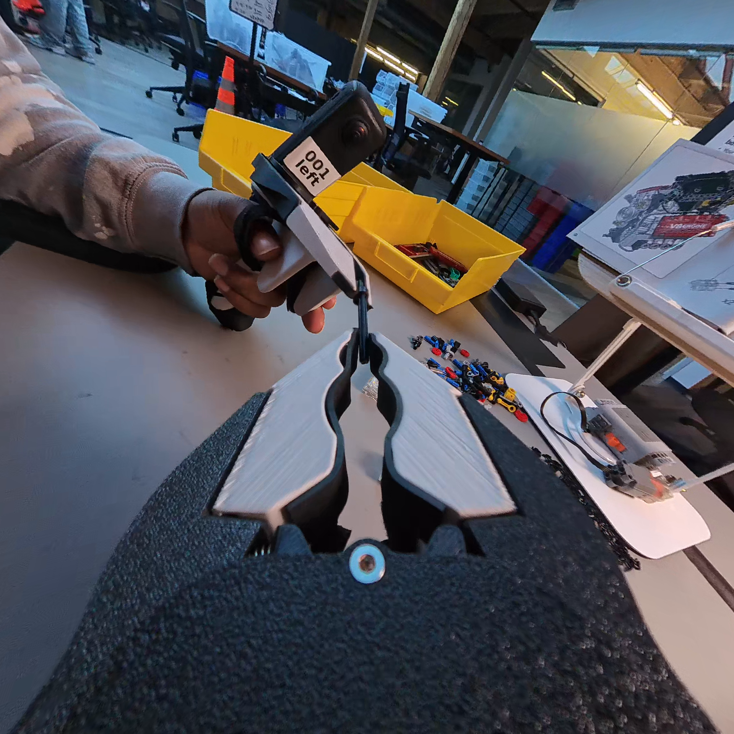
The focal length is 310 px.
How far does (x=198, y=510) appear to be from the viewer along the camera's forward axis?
64 mm

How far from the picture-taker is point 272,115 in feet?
7.500

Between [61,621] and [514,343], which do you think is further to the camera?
[514,343]

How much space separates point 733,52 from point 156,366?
204.49 inches

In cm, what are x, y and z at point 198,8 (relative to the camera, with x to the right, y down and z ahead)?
(-196.7, -420.0, 360.5)

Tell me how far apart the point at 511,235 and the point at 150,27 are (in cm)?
601.2

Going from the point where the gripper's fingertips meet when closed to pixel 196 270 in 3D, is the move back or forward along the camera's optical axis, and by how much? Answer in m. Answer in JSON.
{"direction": "forward", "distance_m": 0.118}

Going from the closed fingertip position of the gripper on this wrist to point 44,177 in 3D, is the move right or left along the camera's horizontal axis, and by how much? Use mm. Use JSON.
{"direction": "left", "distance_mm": 263}

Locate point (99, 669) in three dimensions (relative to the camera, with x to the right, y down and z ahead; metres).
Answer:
(-0.038, 0.043, 0.044)

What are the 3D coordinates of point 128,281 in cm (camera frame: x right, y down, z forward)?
(-21.6, -7.7, 27.9)

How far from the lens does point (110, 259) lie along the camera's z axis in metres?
0.283

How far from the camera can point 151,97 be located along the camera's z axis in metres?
3.303

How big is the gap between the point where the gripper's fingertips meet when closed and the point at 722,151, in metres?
0.406

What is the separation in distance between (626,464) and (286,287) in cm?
37.3

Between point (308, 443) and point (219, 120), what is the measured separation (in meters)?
0.571

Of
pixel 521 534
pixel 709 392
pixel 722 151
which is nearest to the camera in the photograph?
pixel 521 534

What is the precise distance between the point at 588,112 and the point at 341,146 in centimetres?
546.1

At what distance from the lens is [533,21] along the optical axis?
485.1cm

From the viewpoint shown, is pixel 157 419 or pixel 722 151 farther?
pixel 722 151

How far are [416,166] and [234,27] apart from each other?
5.810 feet

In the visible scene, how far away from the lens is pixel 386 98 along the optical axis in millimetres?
4281

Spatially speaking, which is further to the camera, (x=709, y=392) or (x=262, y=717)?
(x=709, y=392)

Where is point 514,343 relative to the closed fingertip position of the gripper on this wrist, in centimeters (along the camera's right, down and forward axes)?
(24.6, -2.6, 36.2)

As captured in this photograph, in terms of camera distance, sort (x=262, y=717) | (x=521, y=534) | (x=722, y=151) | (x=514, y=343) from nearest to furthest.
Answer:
(x=262, y=717), (x=521, y=534), (x=722, y=151), (x=514, y=343)

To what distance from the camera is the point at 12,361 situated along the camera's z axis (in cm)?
19.1

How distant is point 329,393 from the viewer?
0.097 metres

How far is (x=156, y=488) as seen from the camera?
17.1 cm
